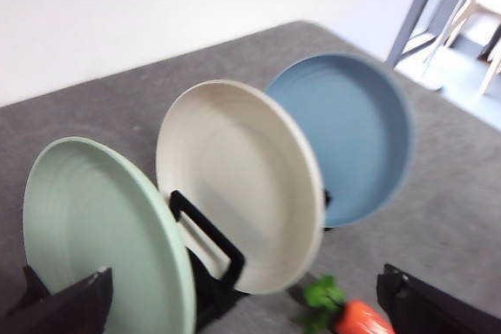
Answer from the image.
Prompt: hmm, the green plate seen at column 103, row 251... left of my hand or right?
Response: left

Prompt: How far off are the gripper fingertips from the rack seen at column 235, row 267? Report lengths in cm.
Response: 24.7

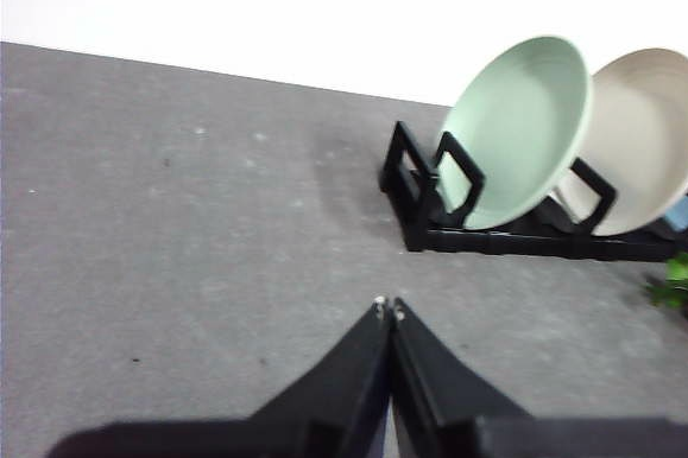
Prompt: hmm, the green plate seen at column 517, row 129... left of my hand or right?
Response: right

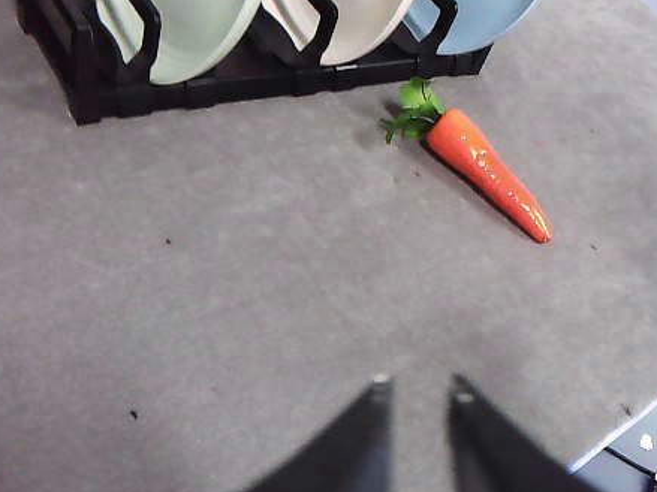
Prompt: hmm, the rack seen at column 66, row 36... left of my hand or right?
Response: left

